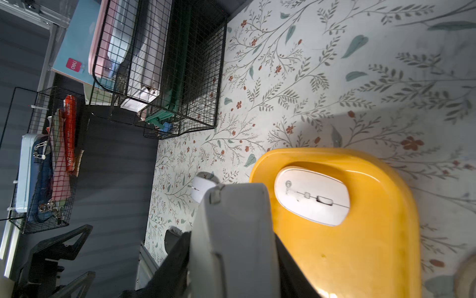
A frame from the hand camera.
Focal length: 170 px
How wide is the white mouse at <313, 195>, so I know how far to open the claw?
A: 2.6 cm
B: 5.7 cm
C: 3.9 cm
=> B
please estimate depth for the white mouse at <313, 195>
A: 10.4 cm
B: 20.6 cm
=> B
